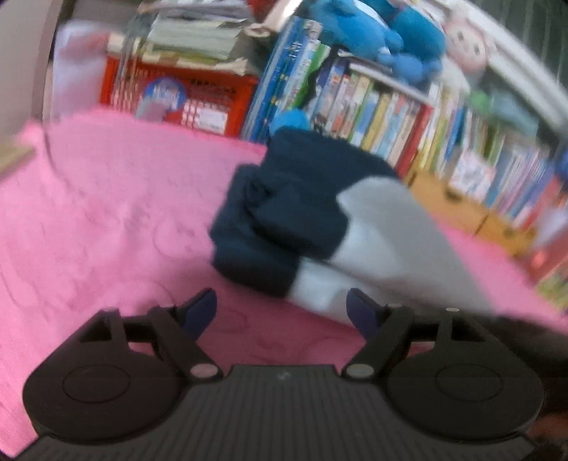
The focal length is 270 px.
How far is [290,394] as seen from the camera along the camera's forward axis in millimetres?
53

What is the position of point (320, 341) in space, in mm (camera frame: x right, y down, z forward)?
(25, 76, 167)

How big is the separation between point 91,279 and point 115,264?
0.023 m

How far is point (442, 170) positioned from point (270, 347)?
59.5 cm

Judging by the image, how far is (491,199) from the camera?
51.9cm

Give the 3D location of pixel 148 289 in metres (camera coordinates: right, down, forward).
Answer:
(-0.087, 0.039, 0.154)

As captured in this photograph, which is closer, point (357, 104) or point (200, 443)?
point (200, 443)

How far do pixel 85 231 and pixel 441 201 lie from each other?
61.7cm

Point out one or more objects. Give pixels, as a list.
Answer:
- garment [302, 220]

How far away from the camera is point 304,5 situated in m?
0.376

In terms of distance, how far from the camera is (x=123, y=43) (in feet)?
1.231

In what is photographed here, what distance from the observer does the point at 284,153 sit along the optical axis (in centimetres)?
25.5

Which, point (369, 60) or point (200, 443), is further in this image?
point (369, 60)

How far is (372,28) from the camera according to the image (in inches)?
15.40

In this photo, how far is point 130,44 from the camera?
0.376 metres

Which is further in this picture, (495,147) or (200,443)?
(495,147)

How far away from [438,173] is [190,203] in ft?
1.849

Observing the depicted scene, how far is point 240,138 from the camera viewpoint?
0.499m
